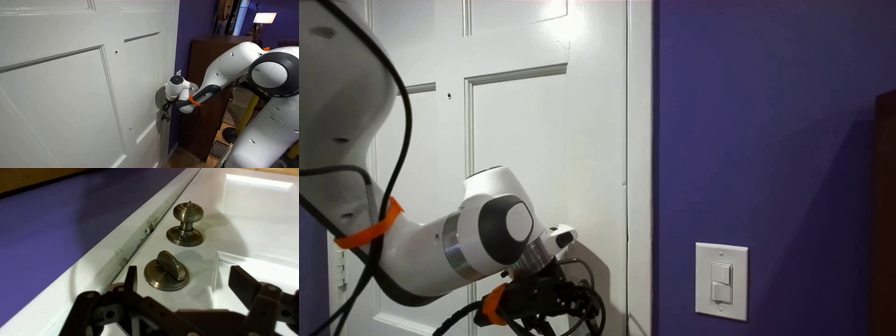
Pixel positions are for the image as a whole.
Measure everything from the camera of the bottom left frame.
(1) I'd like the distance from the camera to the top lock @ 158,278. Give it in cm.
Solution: 22.0 centimeters
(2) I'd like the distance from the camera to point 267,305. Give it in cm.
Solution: 9.1 centimeters
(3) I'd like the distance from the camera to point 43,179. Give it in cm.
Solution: 48.5 centimeters
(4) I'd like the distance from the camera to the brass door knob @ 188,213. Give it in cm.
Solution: 28.1 centimeters
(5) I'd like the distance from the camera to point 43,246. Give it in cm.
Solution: 27.6 centimeters
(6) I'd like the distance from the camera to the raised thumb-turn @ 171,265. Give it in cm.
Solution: 22.0 centimeters
